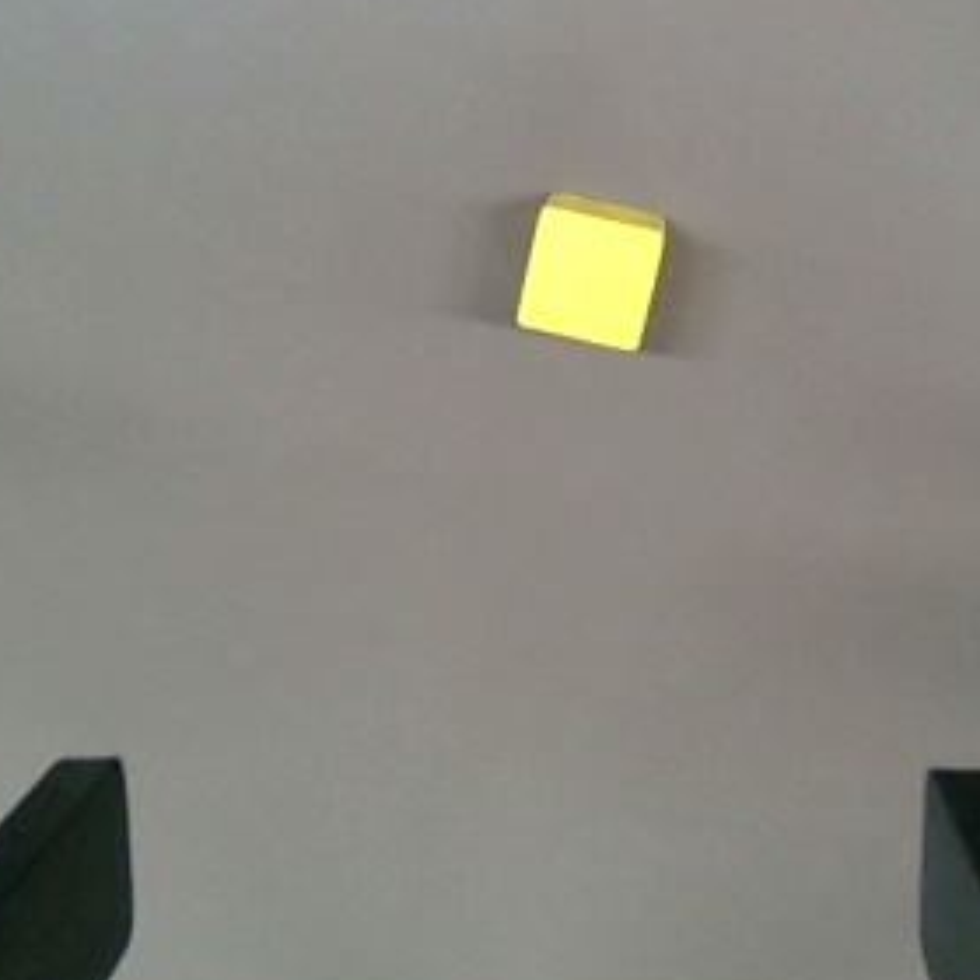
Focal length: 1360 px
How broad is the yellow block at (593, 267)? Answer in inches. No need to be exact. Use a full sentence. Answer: The yellow block at (593, 267) measures 2 in across.
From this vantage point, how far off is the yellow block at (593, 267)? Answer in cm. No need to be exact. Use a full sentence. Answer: Measured from the camera, the yellow block at (593, 267) is 53 cm away.
